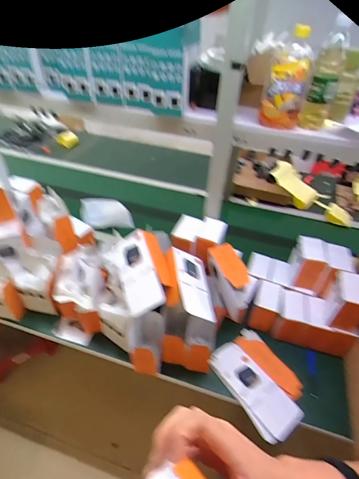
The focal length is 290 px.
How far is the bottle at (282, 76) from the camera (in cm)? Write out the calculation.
Opposite edges: (300, 23), (274, 128)
True size ≈ 24.6 cm
Size in pixels = √((300 - 274)² + (128 - 23)²) = 108 px
Depth = focal length · true size / size in pixels = 290 · 24.6 / 108 = 66.1 cm
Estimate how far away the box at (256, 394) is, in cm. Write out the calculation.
Opposite edges: (223, 344), (290, 435)
True size ≈ 29.2 cm
Size in pixels = √((290 - 223)² + (435 - 344)²) = 113 px
Depth = focal length · true size / size in pixels = 290 · 29.2 / 113 = 74.9 cm
